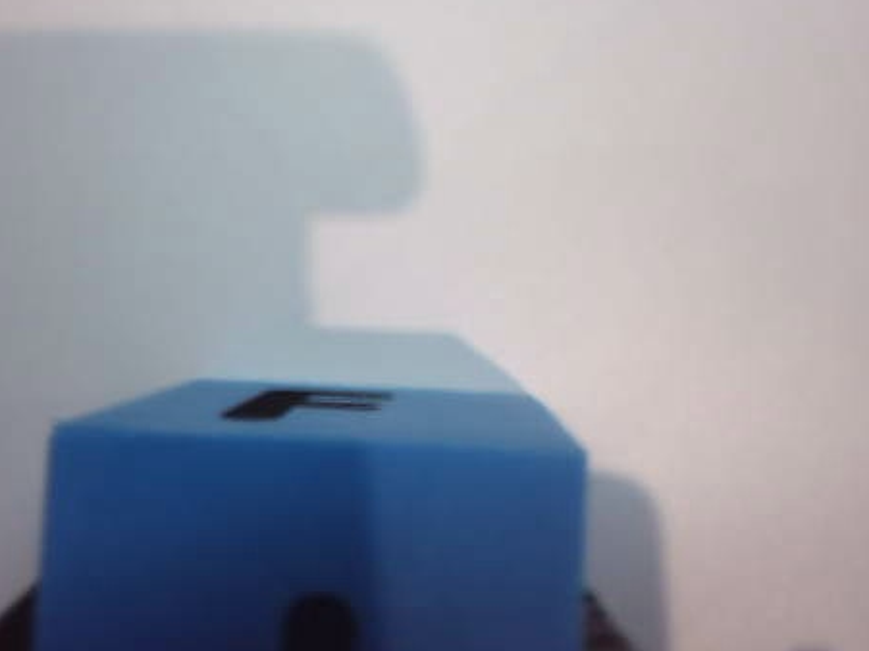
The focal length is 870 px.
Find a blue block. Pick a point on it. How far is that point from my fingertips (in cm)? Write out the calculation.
Where the fingertips would meet: pixel (312, 605), depth ≈ 9.5 cm
Blue block: pixel (315, 549), depth ≈ 7.8 cm
Ahead = object depth − fingertip depth = 7.8 − 9.5 = -1.7 cm
Right of the fingertips ≈ 0.2 cm
Down from the fingertips ≈ -1.2 cm
Total distance = √(ahead² + right² + down²) = √((-1.7)² + 0.2² + (-1.2)²) = 2.1 cm
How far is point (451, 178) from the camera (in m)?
0.130
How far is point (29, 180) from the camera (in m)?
0.134
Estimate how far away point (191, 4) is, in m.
0.134
